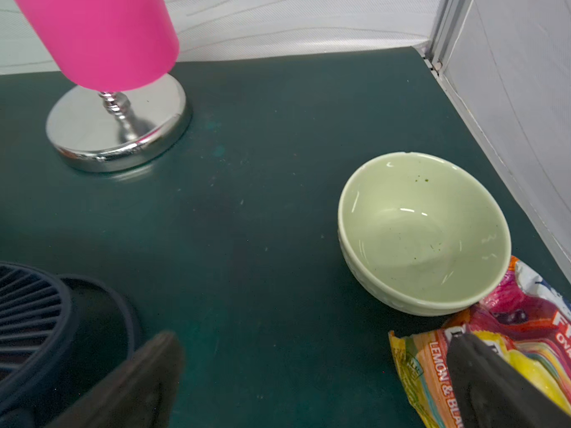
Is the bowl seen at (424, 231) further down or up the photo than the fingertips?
up
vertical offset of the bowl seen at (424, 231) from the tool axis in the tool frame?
5.2 centimeters down
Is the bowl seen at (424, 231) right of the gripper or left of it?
right
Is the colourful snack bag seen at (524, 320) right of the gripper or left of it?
right
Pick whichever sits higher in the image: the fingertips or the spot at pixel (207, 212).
the spot at pixel (207, 212)
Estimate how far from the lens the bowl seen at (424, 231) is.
about 24.5 centimeters
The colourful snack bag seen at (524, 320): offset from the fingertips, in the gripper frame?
12.8 centimeters right / 5.4 centimeters down / 5.8 centimeters forward
